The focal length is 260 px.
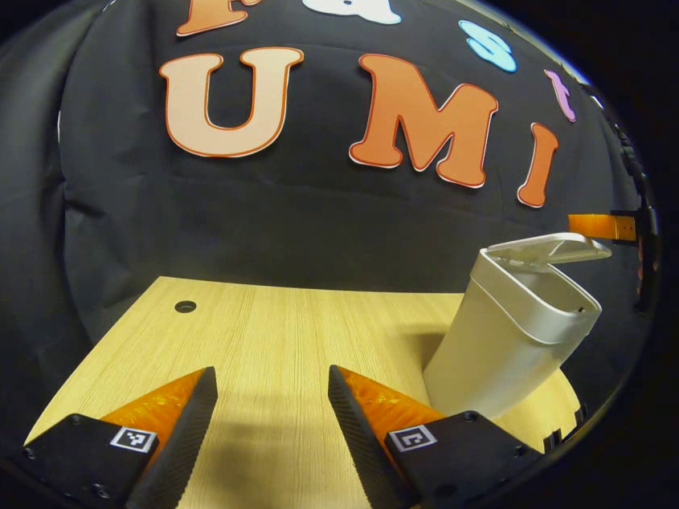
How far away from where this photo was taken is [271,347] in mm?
486

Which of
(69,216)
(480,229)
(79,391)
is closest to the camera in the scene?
(79,391)

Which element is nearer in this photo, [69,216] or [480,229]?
[69,216]

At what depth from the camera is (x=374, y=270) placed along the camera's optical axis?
0.697 m

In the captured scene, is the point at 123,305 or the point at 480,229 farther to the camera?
the point at 480,229

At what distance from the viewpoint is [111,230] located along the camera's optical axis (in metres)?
0.397

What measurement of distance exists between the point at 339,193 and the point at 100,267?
0.583 meters

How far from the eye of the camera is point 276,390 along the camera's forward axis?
1.251 ft

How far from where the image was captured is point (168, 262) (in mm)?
569

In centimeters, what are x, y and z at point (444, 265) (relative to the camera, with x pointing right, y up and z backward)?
(32.1, -3.4, -73.2)

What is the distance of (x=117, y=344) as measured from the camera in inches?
13.23

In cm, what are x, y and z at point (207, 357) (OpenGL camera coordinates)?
(-24.1, -22.9, -40.7)

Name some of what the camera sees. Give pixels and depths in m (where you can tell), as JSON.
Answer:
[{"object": "desktop", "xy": [255, 328], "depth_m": 0.527}, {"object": "garbage bin", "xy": [504, 344]}]

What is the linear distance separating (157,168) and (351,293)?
629mm

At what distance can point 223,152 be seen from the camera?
45.5 centimetres

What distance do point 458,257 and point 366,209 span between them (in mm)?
351

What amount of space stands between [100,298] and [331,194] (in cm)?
61.2

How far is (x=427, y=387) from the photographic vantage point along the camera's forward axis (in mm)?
443
